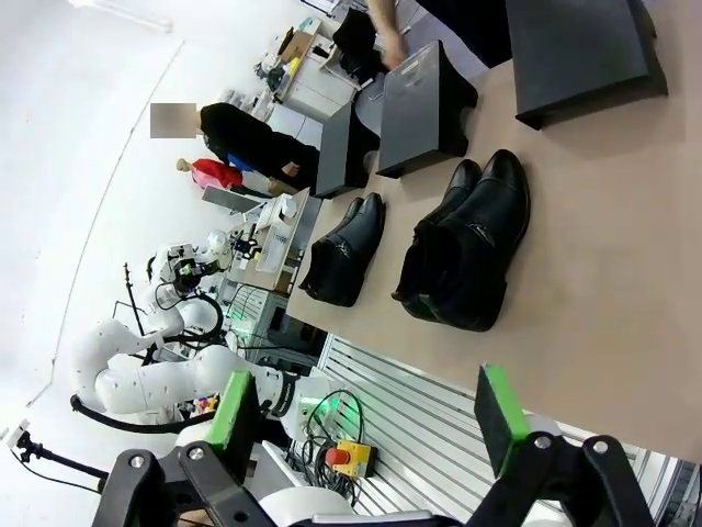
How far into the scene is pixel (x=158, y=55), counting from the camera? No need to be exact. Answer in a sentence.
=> Looking through the camera, pixel (x=158, y=55) is about 14 ft away.
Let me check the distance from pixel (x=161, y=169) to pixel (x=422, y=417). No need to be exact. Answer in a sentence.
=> From pixel (x=161, y=169) to pixel (x=422, y=417) it is 15 ft.
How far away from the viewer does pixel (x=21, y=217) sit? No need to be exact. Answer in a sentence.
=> The camera's distance to pixel (x=21, y=217) comes out to 12 ft.
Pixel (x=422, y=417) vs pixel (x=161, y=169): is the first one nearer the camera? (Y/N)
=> Y
